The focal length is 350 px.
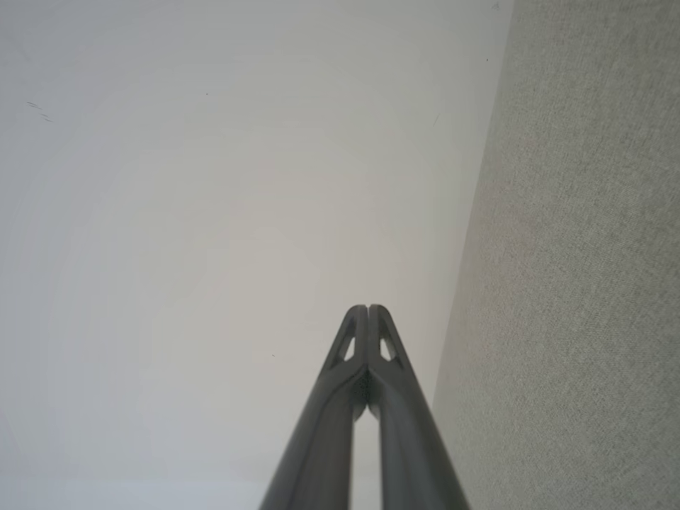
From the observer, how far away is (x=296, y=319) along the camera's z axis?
2.094 feet

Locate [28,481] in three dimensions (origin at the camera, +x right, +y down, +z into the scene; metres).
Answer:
(-0.683, 0.497, 0.778)

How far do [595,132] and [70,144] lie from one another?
62.5 centimetres

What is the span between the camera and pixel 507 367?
0.873 feet

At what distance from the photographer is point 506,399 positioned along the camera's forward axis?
0.873ft

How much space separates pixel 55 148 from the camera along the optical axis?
515 millimetres

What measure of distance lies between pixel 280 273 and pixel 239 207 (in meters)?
0.128

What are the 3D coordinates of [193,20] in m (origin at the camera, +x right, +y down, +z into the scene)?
(-0.182, -0.293, 0.442)

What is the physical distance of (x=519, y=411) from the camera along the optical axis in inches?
9.65

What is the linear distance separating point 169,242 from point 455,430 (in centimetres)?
50.4

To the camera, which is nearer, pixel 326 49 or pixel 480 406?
pixel 480 406

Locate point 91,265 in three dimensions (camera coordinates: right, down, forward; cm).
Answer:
(-40.8, 1.7, 59.9)

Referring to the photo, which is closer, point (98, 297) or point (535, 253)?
point (535, 253)

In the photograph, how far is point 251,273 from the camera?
60.6 cm

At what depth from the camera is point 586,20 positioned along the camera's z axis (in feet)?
0.588

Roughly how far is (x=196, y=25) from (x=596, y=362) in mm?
539

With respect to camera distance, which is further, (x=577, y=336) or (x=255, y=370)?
(x=255, y=370)

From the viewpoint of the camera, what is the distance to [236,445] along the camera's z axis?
2.547 feet

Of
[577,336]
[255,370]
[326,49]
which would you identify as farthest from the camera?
[255,370]

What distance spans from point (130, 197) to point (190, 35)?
25.2 centimetres

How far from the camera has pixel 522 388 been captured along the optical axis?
24.3 centimetres

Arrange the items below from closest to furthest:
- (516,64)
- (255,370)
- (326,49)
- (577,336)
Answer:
(577,336), (516,64), (326,49), (255,370)

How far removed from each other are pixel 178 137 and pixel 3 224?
0.316m
